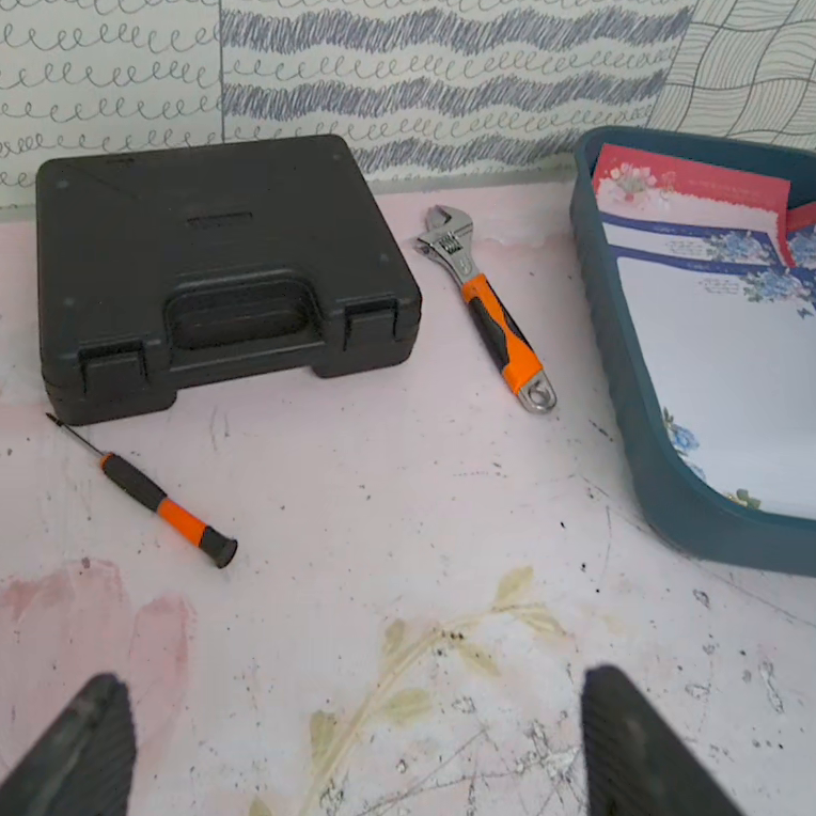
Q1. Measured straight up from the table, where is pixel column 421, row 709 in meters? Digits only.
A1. 0.000

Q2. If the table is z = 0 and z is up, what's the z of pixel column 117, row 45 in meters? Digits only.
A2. 0.110

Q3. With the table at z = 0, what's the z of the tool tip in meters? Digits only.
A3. 0.265

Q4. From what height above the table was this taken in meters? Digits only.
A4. 0.368

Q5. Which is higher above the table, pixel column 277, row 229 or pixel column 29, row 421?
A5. pixel column 277, row 229

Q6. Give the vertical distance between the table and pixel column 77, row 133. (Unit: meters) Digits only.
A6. 0.044

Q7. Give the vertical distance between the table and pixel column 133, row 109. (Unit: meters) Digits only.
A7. 0.061

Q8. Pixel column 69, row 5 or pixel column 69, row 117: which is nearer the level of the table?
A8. pixel column 69, row 117

